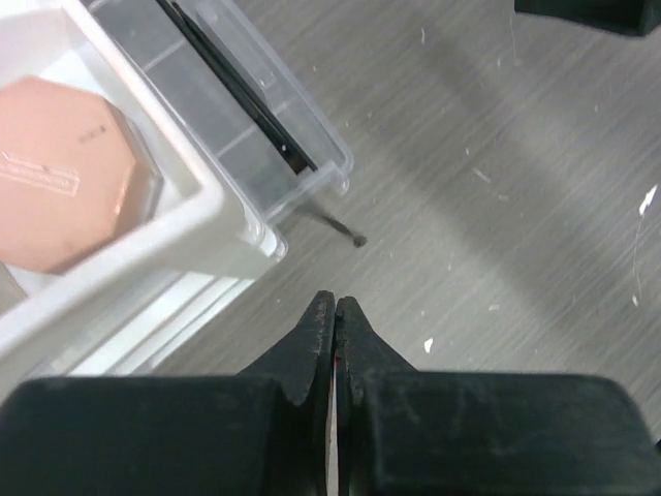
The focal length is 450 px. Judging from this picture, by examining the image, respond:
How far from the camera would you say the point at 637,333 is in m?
0.376

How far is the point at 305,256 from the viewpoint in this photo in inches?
14.80

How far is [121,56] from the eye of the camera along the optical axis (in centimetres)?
15.7

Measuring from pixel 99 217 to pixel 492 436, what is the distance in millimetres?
146

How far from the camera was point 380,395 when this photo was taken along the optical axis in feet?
0.112

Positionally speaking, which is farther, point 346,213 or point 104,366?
point 346,213

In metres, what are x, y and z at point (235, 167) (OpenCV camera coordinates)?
(-0.080, -0.068, 0.381)

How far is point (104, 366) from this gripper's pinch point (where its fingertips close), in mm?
147

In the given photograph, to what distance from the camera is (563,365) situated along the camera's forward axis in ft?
1.220

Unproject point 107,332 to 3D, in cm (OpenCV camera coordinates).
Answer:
(-11.1, 4.2, 22.3)

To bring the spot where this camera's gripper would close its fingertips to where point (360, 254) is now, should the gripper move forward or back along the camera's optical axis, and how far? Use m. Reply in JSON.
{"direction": "forward", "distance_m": 0.228}

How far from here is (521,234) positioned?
381 mm

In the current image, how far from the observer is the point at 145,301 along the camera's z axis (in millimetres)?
225

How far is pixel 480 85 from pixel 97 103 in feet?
1.099

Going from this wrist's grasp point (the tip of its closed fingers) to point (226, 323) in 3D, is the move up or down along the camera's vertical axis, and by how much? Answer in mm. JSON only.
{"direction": "down", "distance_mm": 44}

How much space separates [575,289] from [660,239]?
9.0 centimetres

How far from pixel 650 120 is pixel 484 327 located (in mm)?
240

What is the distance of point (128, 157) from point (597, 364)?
39.2cm

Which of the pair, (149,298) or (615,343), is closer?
(149,298)

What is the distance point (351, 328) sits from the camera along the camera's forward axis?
0.109m

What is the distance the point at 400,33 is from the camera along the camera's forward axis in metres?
0.394

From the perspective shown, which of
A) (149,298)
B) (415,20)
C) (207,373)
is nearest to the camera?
(149,298)

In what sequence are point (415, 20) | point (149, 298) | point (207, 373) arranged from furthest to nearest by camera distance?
1. point (415, 20)
2. point (207, 373)
3. point (149, 298)

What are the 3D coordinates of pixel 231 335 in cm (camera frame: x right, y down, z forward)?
(-8.1, 7.2, 37.0)

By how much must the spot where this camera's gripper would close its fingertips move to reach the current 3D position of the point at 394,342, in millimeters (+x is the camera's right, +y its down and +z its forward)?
(53, 60, 222)

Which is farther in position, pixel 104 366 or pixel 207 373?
pixel 207 373

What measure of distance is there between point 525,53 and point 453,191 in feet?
0.471
